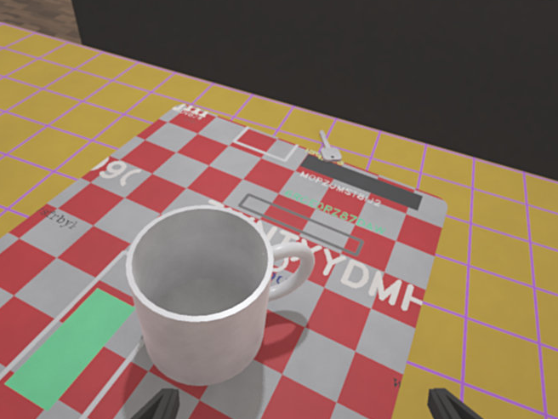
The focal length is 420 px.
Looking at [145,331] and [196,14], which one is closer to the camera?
[145,331]

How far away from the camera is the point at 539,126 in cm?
64.1

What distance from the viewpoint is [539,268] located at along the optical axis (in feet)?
1.24

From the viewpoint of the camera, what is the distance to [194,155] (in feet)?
1.44

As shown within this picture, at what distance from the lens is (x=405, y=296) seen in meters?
0.34

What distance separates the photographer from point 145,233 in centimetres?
25.7

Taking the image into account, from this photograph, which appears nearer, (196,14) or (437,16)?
(437,16)

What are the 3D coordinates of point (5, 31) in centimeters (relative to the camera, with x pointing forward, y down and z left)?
(59.0, -24.9, 38.3)

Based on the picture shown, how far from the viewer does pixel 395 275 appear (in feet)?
1.17

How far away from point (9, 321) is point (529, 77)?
2.238ft

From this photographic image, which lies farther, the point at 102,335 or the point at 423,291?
the point at 423,291

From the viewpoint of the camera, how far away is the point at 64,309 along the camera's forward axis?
305 millimetres

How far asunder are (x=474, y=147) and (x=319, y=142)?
0.36 metres

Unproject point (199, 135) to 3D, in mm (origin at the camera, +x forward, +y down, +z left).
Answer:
(464, -81, 88)

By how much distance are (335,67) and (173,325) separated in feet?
1.89

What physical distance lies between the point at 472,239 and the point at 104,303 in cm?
32.3

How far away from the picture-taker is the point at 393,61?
655 mm
